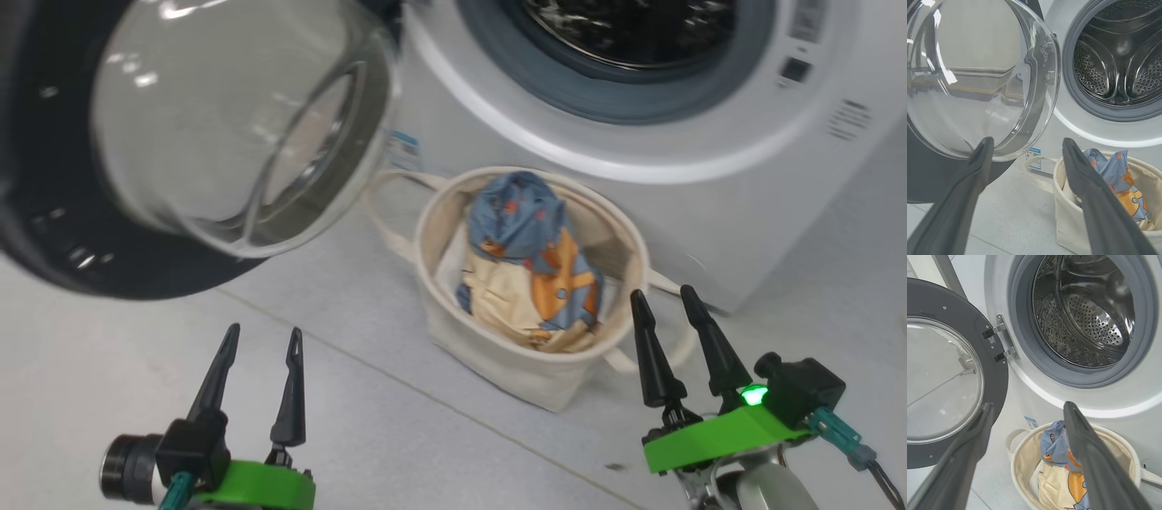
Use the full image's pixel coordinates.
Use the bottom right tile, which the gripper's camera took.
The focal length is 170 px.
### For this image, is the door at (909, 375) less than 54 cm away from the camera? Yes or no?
yes

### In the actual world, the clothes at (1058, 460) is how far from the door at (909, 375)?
~39.2 cm

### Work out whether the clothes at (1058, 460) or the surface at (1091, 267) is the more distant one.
The surface at (1091, 267), it's more distant.

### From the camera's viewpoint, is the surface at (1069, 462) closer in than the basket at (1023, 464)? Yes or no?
yes

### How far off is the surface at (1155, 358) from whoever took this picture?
Looks like 30.5 cm.

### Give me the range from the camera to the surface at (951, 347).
42.0 cm, roughly.

